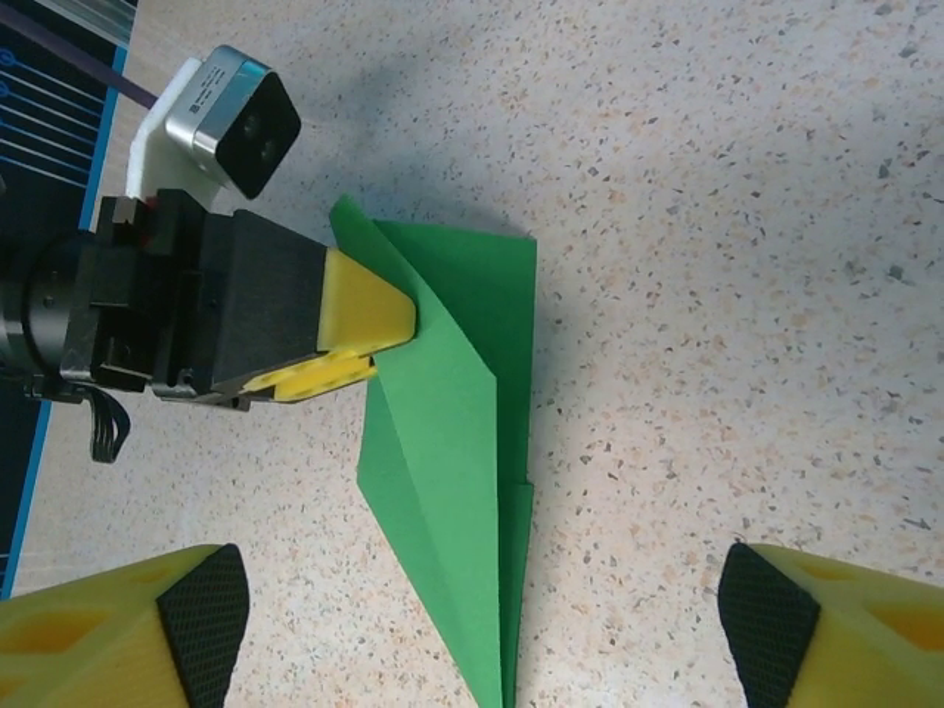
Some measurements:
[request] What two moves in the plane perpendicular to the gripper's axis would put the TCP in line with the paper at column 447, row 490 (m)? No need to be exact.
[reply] The sideways and vertical offset from the gripper's axis to the paper at column 447, row 490 is 0.01 meters to the left and 0.06 meters down.
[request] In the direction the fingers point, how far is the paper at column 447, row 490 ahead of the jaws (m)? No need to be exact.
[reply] Still 0.10 meters.
